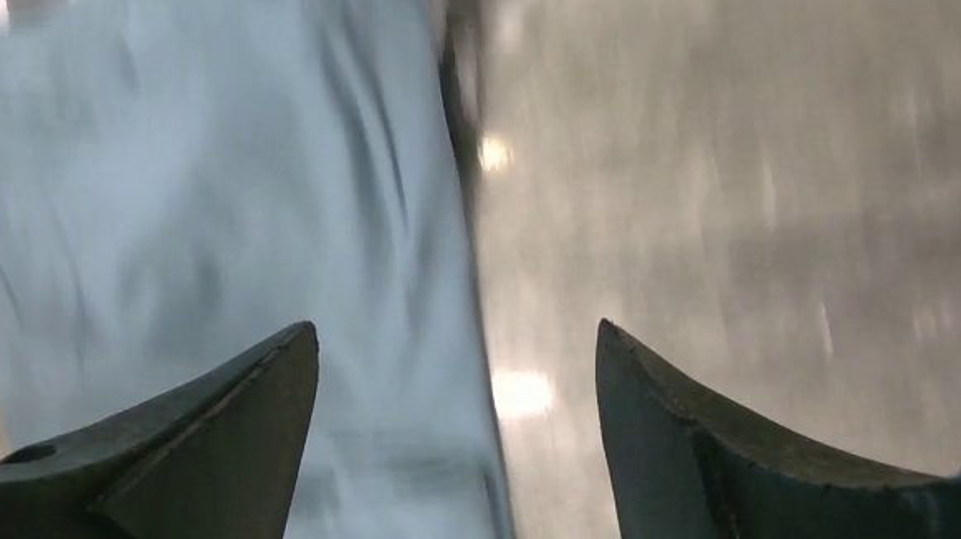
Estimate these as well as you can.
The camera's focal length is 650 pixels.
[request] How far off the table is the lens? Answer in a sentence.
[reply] The camera is at 287mm.
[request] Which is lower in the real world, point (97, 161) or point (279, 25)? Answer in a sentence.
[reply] Point (97, 161) is lower.
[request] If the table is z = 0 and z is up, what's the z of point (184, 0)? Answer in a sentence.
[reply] It's 27mm up.
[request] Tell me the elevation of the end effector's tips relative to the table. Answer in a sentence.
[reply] The tips are 149mm up.
